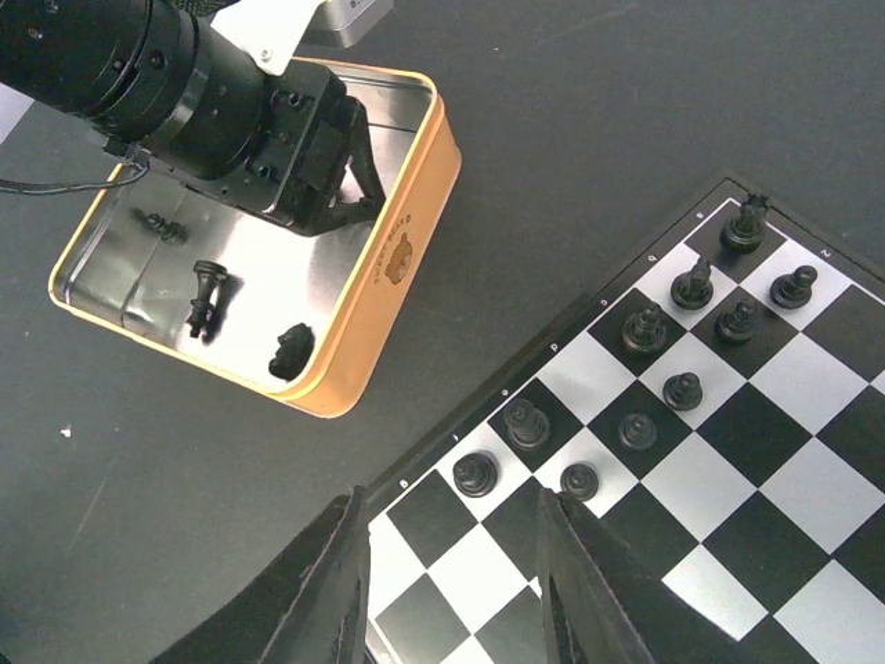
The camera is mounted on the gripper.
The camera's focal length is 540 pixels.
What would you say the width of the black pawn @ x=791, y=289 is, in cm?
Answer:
Somewhere near 1.8 centimetres.
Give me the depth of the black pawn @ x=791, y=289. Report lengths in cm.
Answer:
About 22.7 centimetres from the camera.
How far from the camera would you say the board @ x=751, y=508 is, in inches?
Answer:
Depth: 8.3 inches.
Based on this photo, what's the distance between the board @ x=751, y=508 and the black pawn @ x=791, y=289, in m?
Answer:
I'd say 0.093 metres.
